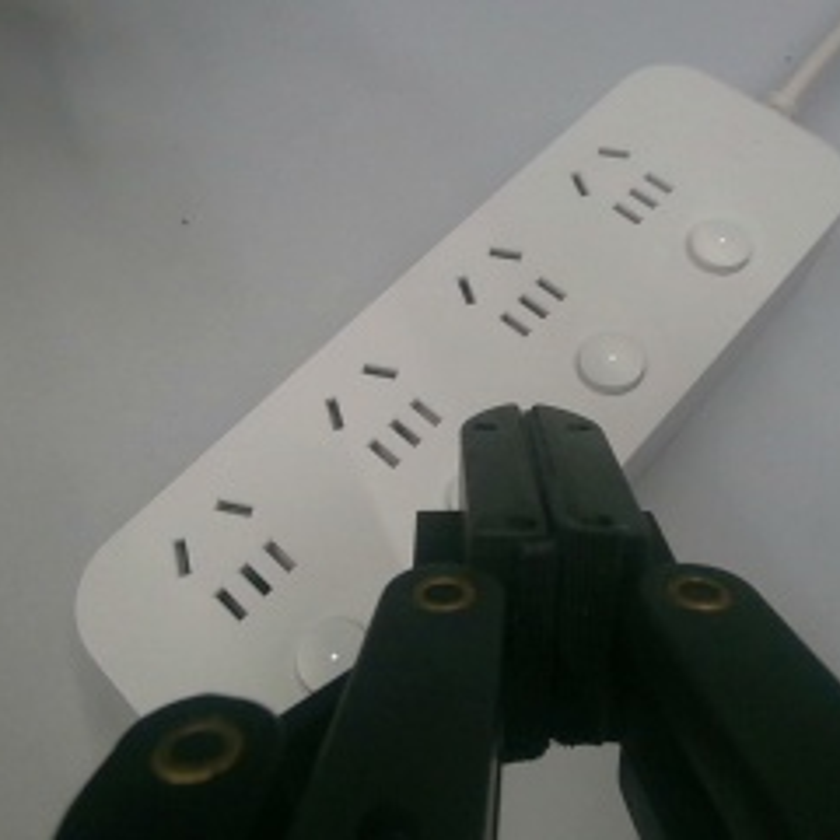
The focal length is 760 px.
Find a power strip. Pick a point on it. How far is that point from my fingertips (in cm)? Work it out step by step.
Where the fingertips would meet: pixel (503, 464), depth ≈ 11.2 cm
Power strip: pixel (575, 306), depth ≈ 17.6 cm
Forward = object depth − fingertip depth = 17.6 − 11.2 = 6.4 cm
Right of the fingertips ≈ 2.2 cm
Down from the fingertips ≈ -3.3 cm
Total distance = √(forward² + right² + down²) = √(6.4² + 2.2² + (-3.3)²) = 7.5 cm
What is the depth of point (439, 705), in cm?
5.5
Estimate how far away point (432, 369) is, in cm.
17.0
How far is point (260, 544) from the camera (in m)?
0.154
